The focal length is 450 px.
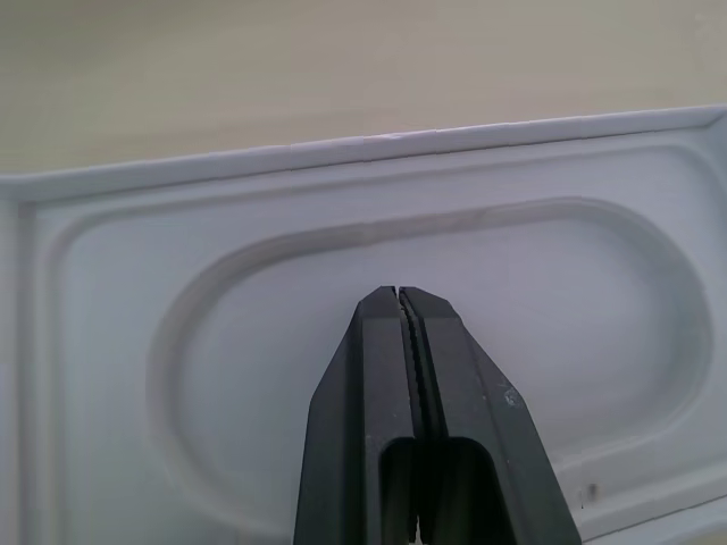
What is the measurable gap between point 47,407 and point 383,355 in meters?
0.067

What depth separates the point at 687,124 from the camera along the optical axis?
5.02 inches

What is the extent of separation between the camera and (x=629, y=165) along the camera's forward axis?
0.122 meters

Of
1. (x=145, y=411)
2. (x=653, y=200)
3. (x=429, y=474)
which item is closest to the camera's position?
(x=429, y=474)

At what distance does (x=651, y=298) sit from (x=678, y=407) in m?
0.027

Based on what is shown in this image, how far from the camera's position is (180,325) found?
3.72 inches

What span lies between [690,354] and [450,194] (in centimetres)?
7.2

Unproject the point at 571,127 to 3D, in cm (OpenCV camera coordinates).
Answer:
(5.7, -3.9, 11.9)

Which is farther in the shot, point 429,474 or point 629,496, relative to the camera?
point 629,496

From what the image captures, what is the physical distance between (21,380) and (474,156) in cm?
11.1

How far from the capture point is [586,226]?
0.118m

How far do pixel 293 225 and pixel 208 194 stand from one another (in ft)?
0.067

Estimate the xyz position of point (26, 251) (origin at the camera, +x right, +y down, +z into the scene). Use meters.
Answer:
(-0.070, -0.004, 0.093)

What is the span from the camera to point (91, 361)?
8.9cm

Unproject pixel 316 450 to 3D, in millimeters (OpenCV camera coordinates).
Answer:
(-6, 24, 60)

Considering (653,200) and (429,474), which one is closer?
(429,474)

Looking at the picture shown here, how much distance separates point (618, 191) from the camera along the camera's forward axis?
11.9 centimetres

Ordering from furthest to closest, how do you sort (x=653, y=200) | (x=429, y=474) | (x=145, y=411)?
(x=653, y=200) > (x=145, y=411) > (x=429, y=474)

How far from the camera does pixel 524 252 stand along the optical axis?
0.371 feet

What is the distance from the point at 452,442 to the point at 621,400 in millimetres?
68

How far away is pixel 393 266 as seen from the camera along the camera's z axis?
0.107m

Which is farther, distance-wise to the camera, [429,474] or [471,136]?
[471,136]

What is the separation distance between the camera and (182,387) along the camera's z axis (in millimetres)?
91
